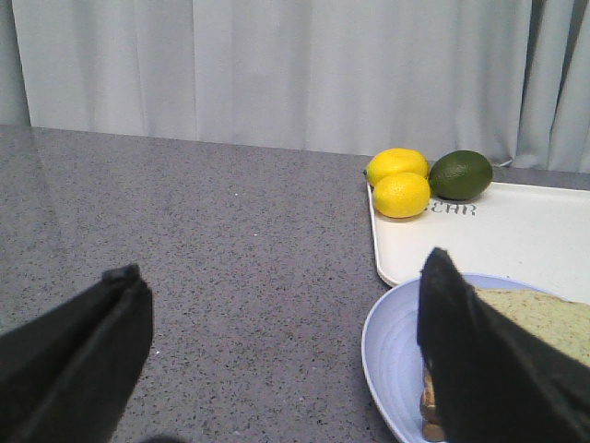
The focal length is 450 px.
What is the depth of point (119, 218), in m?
0.539
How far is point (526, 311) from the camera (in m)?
0.350
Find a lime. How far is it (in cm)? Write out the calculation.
Position in the image: (462, 174)
Opposite edges: (430, 175), (492, 175)
Apparent size = 492 − 430 = 62 px
Real size ≈ 7.8 cm
Depth = focal length × real size ÷ apparent size = 450 × 7.8 ÷ 62 = 56.6 cm
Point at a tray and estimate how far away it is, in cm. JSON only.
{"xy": [523, 233], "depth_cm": 55.6}
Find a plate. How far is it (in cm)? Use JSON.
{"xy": [392, 359], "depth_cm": 36.1}
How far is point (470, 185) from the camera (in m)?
0.591
